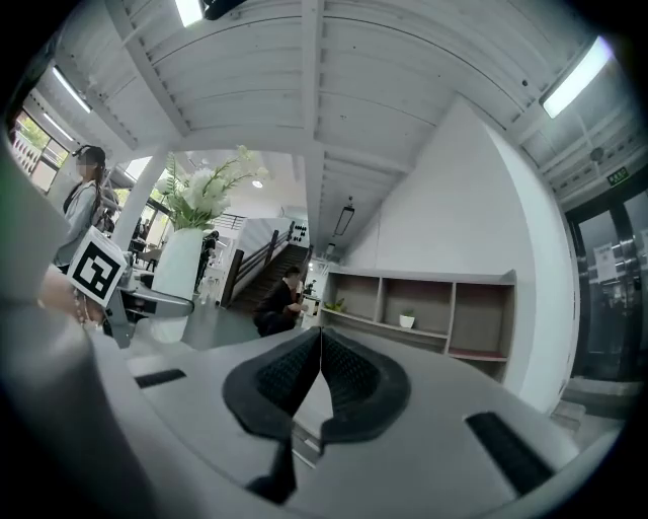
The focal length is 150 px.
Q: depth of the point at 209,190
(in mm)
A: 215 mm
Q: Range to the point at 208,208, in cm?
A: 22.9 cm
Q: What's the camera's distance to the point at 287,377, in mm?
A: 69 mm
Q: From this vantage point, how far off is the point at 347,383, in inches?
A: 3.0 in
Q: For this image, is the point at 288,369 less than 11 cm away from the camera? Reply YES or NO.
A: YES
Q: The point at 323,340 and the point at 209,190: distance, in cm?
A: 28.8 cm
